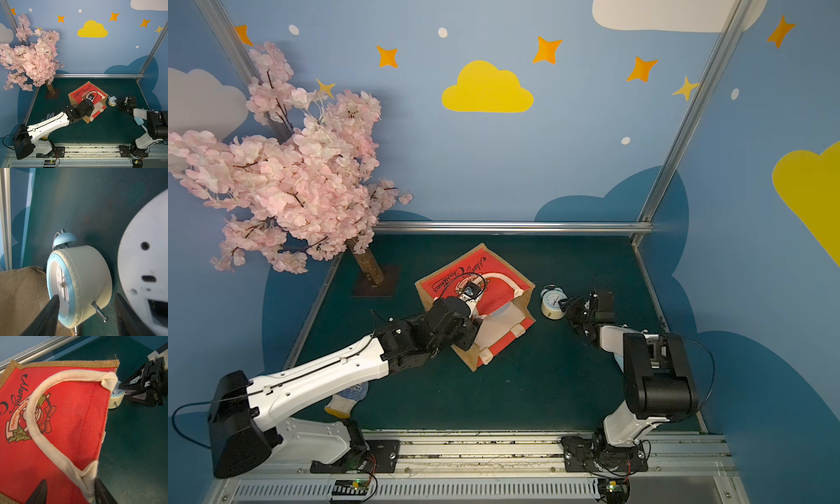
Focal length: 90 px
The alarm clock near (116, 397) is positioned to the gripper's right.
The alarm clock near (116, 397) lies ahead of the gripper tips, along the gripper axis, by 0.23m.
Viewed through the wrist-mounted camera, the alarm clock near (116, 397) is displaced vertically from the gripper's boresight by 0.03m up.
